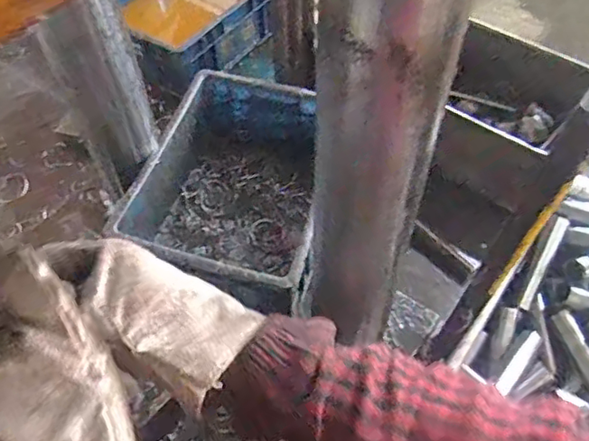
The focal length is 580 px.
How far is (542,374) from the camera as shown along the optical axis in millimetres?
1121

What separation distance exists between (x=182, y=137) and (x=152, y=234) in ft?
0.545

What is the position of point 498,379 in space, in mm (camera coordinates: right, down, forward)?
(398, 309, 1133)

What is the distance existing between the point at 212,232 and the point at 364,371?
0.605 metres

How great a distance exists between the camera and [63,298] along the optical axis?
0.294 metres

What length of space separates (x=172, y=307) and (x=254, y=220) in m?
0.578

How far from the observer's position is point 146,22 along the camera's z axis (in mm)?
1454

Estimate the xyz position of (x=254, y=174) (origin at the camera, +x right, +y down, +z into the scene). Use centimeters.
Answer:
(-6.9, -7.8, 99.6)

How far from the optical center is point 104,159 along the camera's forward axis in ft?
2.864

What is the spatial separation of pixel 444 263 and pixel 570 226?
1.317 feet

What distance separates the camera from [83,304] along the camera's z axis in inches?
13.86

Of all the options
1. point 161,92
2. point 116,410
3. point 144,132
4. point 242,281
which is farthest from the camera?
point 161,92

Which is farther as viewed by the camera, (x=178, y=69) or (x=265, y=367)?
(x=178, y=69)

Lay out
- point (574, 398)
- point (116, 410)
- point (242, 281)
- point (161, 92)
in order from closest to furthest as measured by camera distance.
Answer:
point (116, 410) < point (242, 281) < point (574, 398) < point (161, 92)

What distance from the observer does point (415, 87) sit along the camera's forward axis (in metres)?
0.396

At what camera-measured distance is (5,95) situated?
1257 millimetres

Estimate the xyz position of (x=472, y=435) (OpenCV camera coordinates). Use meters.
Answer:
(0.100, 0.121, 0.327)

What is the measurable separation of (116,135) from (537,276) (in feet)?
2.851

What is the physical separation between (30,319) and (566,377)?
108.2 cm

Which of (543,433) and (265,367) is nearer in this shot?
(543,433)

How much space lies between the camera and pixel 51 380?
0.289 m

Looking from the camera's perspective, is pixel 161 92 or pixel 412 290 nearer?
pixel 412 290

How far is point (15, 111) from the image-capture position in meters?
1.230
